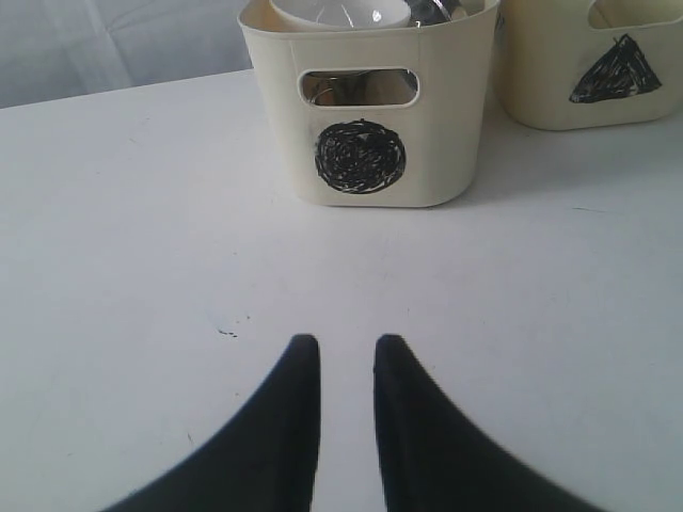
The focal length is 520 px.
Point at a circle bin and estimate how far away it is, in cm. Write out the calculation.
Location: (399, 146)
Opposite edges: (265, 103), (483, 103)
Apparent span = 483 − 265 = 218 px
Actual span ≈ 15.9 cm
Depth = focal length × actual span / apparent span = 520 × 15.9 / 218 = 37.9 cm
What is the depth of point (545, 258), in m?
0.38
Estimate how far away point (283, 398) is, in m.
0.09
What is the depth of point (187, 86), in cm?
70.9
